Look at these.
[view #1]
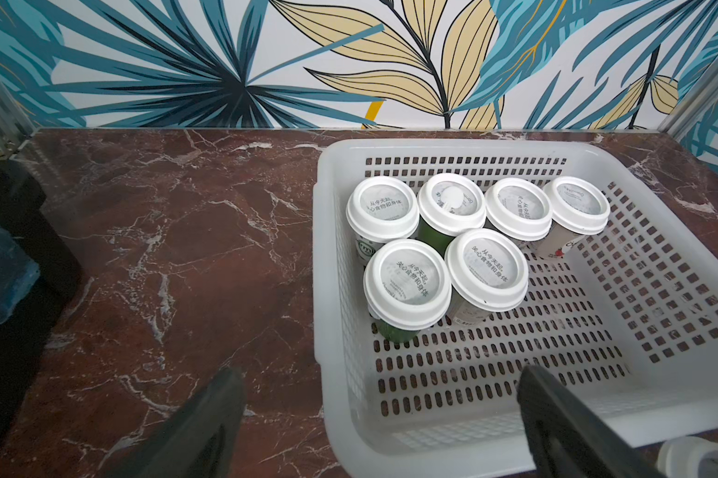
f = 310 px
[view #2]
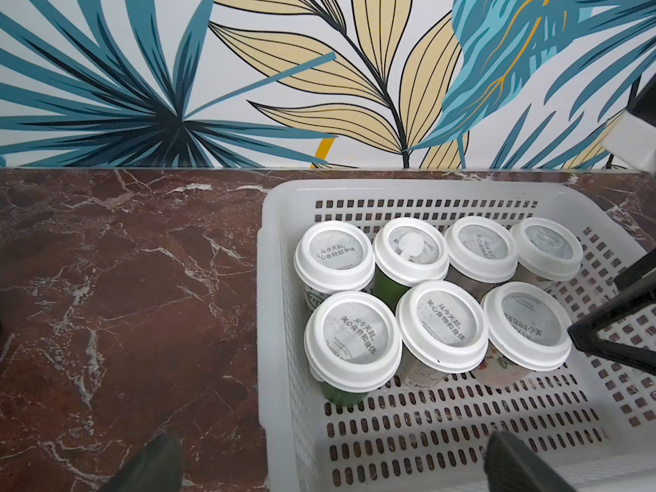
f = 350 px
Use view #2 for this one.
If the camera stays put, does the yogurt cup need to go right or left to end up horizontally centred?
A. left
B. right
A.

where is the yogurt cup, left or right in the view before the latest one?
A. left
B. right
B.

